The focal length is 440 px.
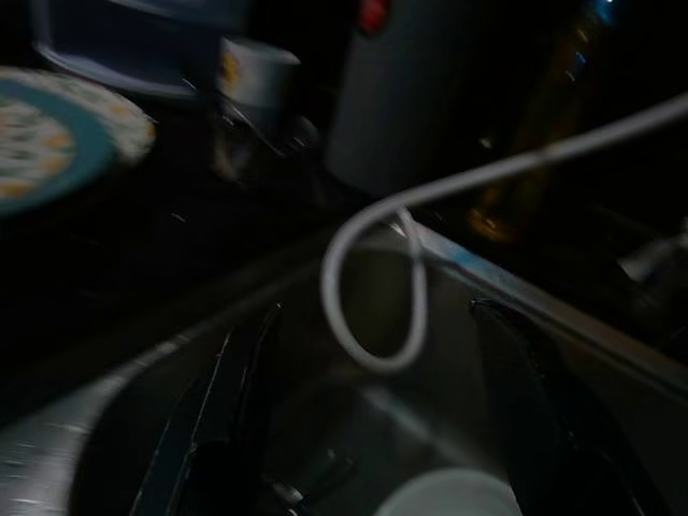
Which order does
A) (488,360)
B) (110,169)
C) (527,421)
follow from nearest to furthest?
(527,421) → (488,360) → (110,169)

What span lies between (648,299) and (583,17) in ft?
0.815

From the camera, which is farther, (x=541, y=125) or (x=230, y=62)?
(x=230, y=62)

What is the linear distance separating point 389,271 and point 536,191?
15.7 centimetres

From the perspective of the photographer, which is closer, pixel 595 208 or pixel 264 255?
pixel 264 255

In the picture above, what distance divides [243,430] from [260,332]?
2.1 centimetres

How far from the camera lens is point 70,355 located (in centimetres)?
20.1

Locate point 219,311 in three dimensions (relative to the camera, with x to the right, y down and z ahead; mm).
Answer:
(-79, 39, 278)

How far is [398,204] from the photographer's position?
0.363 m

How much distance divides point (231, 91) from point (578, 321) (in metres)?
0.432

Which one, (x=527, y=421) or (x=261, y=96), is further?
(x=261, y=96)

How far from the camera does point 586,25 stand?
0.342 metres

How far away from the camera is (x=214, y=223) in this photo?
31.4 cm

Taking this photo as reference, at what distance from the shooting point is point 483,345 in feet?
0.338

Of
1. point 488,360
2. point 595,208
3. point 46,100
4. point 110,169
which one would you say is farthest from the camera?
point 595,208

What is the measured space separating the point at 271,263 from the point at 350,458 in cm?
23.8

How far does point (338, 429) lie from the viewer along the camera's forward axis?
17.65 inches

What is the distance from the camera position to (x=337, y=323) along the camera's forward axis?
0.997ft

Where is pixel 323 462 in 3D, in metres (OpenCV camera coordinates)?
(-0.020, 0.207, 0.418)

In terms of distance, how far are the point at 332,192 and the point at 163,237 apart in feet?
0.592

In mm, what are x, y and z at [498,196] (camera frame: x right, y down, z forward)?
(150, -52, 419)

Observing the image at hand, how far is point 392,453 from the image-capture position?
45.0 cm

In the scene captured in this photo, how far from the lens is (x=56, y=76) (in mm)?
343
